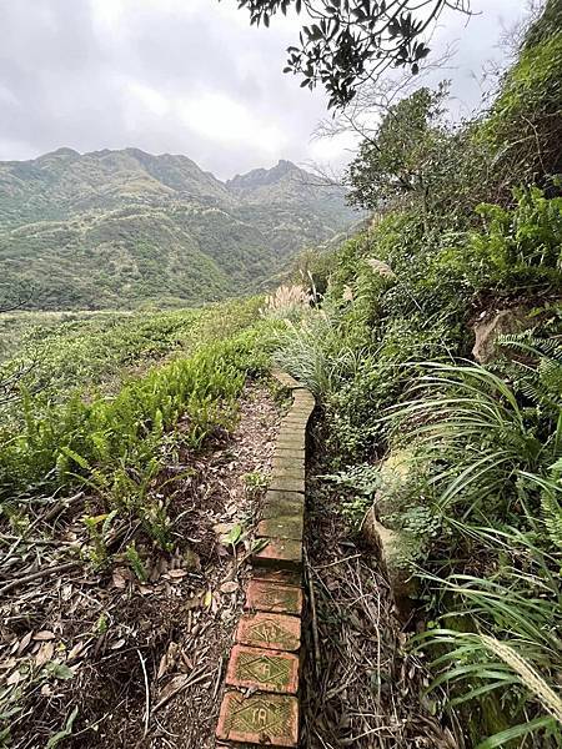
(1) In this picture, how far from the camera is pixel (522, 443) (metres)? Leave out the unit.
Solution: 1.6
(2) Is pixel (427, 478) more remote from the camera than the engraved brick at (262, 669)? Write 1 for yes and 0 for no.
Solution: 1
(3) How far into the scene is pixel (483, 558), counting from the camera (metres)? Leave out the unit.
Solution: 1.5
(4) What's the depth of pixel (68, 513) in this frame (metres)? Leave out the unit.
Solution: 1.9
